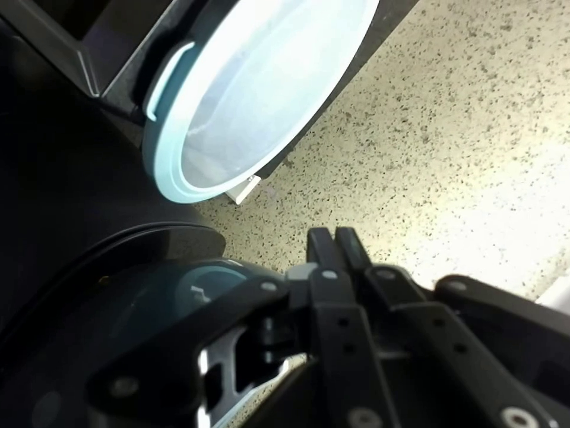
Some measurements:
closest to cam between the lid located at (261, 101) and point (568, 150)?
the lid located at (261, 101)
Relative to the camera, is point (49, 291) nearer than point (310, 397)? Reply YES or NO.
NO
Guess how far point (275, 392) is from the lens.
about 8.7 centimeters
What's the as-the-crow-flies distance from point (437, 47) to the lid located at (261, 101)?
about 28.7 centimeters
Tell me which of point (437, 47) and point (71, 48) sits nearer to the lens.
point (71, 48)
